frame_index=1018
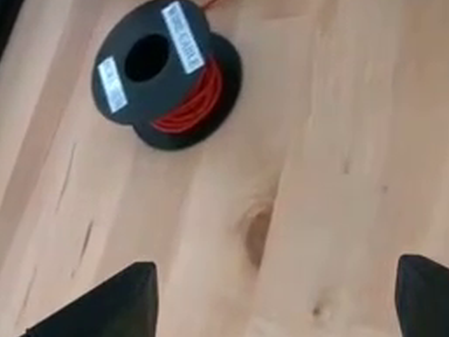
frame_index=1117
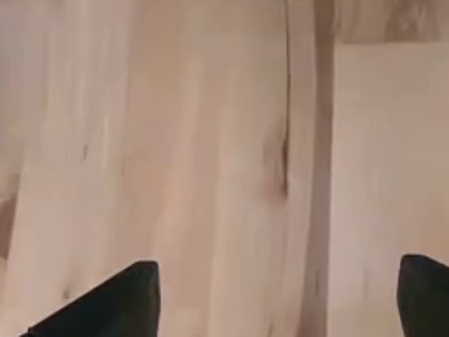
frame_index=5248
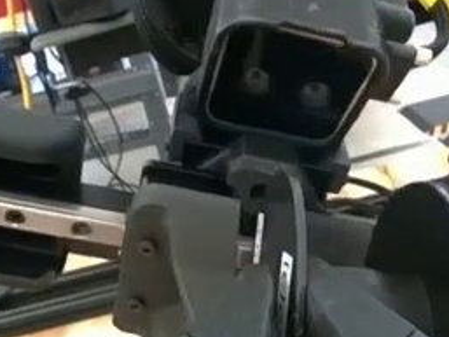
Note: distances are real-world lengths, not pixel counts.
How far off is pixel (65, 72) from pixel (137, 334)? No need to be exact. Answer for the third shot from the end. It comes to 11 inches.
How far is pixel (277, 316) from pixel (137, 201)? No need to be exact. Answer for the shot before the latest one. About 3 inches apart.
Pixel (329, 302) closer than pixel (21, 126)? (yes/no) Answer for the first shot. Yes.
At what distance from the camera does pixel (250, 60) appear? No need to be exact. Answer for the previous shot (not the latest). It's roughly 9 inches from the lens.
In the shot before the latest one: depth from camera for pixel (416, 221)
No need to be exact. 8 inches.
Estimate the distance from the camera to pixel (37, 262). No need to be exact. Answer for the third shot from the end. 12 inches.
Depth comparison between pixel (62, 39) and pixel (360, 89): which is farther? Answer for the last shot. It's pixel (62, 39).
